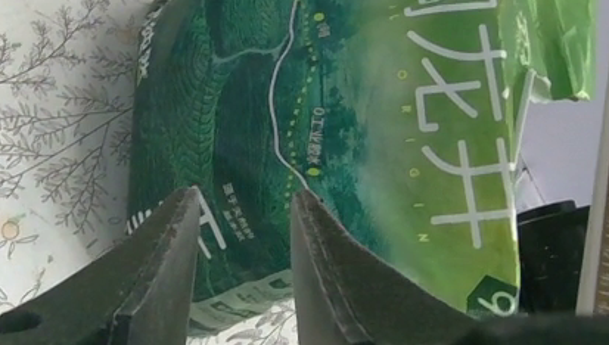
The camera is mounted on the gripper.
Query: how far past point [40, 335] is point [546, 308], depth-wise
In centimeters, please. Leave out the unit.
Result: 39.6
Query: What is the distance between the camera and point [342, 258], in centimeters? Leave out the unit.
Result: 10.1
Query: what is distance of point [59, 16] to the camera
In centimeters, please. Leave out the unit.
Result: 33.5
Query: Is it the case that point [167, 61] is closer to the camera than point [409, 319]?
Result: no
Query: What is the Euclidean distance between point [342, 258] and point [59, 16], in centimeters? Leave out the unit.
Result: 29.1
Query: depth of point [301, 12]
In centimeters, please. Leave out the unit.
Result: 29.4
